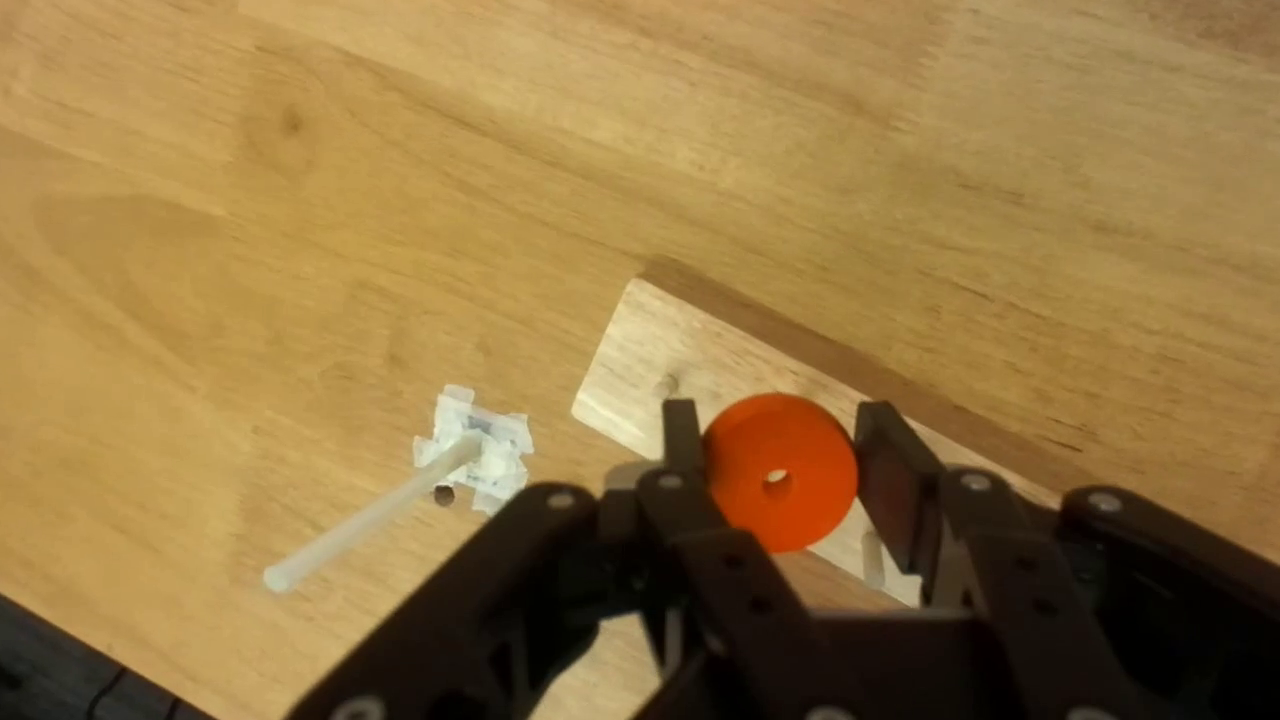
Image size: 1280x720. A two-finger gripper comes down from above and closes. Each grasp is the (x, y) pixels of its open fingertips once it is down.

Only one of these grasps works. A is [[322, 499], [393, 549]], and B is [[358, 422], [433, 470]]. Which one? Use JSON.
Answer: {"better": "A", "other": "misses"}

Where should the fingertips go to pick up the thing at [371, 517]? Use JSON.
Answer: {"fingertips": [[316, 495], [400, 550]]}

